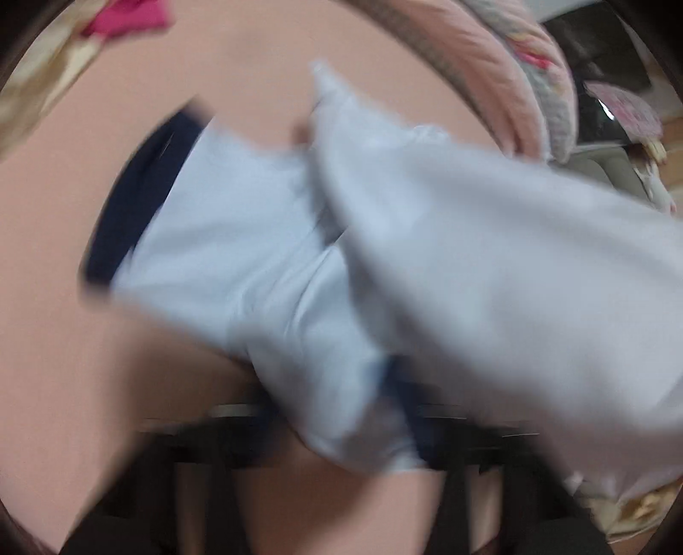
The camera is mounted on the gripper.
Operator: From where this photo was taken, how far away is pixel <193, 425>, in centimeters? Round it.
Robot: 6 centimeters
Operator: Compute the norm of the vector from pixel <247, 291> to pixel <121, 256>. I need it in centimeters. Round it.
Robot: 5 centimeters
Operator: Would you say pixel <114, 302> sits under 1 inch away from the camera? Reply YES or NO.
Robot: NO
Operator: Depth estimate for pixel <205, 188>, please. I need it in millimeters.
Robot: 84 millimeters
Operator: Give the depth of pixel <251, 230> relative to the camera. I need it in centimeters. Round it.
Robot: 9 centimeters
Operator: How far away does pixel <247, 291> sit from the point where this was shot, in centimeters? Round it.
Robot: 9 centimeters
